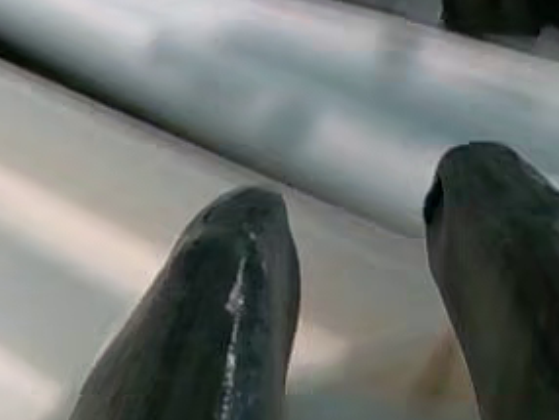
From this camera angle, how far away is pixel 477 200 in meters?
0.09

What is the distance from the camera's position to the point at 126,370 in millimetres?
67

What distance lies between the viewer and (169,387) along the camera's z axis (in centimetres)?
6.5

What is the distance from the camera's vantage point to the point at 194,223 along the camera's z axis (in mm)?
86

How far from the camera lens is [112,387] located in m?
0.07

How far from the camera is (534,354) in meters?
0.07

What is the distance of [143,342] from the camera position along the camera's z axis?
2.72 inches

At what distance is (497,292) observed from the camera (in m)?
0.08

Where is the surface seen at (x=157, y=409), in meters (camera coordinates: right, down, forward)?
(-0.009, 0.015, 0.064)

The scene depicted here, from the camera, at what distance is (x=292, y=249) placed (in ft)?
0.29

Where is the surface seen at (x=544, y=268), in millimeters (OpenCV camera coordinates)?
(24, 5, 71)

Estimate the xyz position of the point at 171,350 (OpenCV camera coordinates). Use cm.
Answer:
(-0.9, 1.1, 6.8)
